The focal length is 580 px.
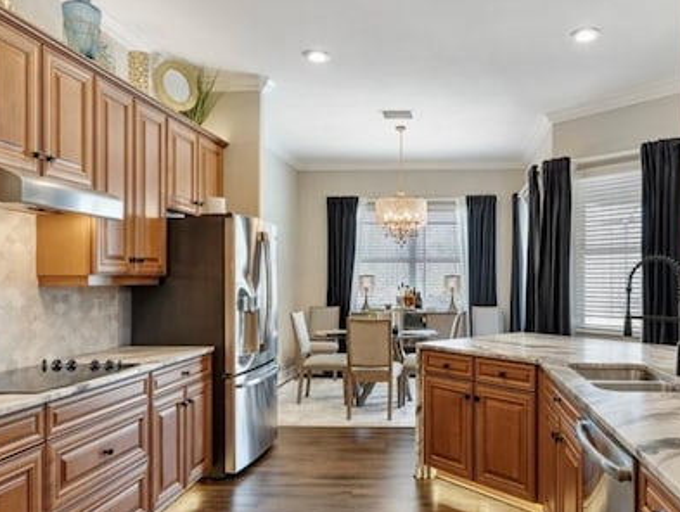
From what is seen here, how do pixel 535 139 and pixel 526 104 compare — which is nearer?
pixel 526 104

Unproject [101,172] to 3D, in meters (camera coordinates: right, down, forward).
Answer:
(-1.23, -0.44, 3.27)

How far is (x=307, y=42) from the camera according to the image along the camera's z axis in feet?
12.7

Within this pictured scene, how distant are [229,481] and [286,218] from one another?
4062mm

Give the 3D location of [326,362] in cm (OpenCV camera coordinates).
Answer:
(-12, 109, 592)

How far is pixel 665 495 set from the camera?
1.23 metres

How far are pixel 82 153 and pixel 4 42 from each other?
0.63m

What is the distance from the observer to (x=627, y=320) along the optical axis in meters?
2.88

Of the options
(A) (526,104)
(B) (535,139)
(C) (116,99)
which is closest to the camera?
(C) (116,99)

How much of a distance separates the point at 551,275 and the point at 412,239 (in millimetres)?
3303

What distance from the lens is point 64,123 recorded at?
9.79ft

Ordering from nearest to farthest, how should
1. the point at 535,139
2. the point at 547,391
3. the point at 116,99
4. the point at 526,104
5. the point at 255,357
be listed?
the point at 547,391, the point at 116,99, the point at 255,357, the point at 526,104, the point at 535,139

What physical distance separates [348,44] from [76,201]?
198cm

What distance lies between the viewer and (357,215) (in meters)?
7.95

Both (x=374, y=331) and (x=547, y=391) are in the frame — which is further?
(x=374, y=331)

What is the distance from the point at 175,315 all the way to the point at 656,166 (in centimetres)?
356

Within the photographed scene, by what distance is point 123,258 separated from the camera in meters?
3.49

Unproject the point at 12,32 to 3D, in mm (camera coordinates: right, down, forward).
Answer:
(-1331, -925, 2648)

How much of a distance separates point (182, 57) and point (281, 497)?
3030 millimetres

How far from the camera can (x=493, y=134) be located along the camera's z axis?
603 cm

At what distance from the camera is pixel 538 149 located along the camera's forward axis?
233 inches

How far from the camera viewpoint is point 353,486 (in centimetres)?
363

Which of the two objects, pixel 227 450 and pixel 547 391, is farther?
pixel 227 450
